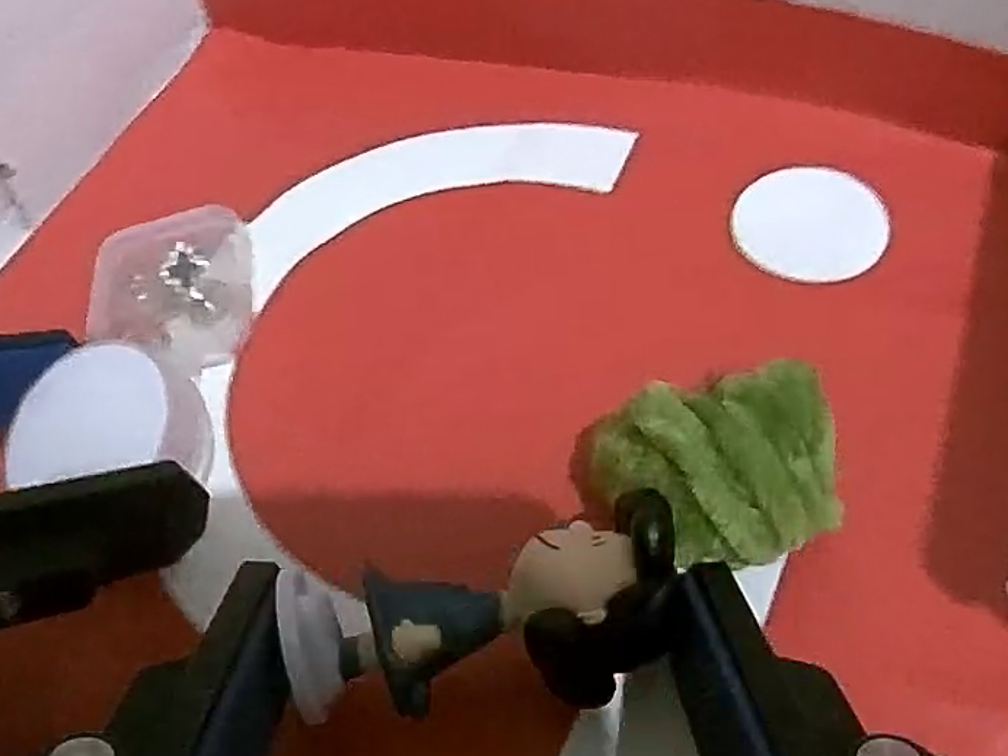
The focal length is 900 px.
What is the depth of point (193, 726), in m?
0.081
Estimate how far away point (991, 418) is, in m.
0.137
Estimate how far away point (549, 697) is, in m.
0.123
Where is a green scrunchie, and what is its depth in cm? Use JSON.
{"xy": [740, 455], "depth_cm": 11.8}
